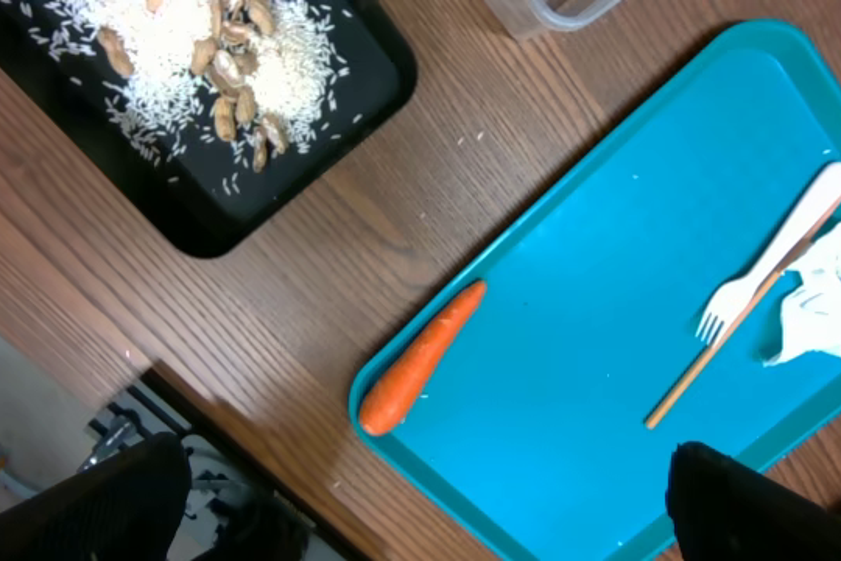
To bring the carrot @ x=388, y=402 to the black tray @ x=204, y=218, is the motion to the right or to the left in the image?
=> Left
To get to the black tray @ x=204, y=218, what vertical direction in the photo does the carrot @ x=388, y=402 need to move in?
=> Up
would the gripper's fingertips end up beyond the carrot @ x=388, y=402 after going 0.5 metres forward? Reply YES or NO.
=> YES
